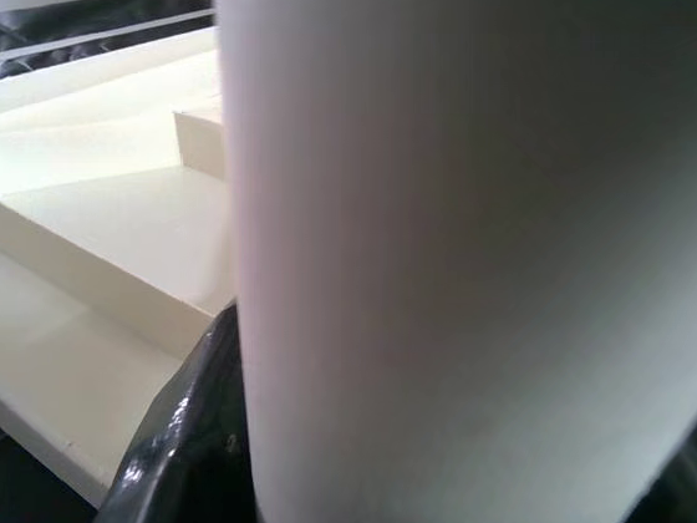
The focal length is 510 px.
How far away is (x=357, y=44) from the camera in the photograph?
0.05 metres

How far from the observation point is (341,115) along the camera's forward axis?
0.05 m

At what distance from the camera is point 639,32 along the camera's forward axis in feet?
0.14

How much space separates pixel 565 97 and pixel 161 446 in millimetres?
57

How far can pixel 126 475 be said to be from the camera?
6.0 cm

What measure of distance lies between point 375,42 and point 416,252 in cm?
2.0

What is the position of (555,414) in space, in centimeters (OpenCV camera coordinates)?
(2.4, 1.8, 5.9)

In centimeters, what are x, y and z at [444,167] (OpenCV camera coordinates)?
(0.9, -0.9, 4.7)

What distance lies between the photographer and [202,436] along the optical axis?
0.06 metres

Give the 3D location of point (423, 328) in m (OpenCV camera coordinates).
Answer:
(0.008, 0.007, 0.055)

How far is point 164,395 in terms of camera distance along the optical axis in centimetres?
6.7

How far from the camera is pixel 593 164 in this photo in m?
0.05

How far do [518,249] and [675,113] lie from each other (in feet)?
0.06

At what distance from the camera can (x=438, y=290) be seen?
0.05 m

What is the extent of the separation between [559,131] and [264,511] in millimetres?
55

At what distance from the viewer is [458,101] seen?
0.04 m

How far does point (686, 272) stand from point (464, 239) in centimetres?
2.7
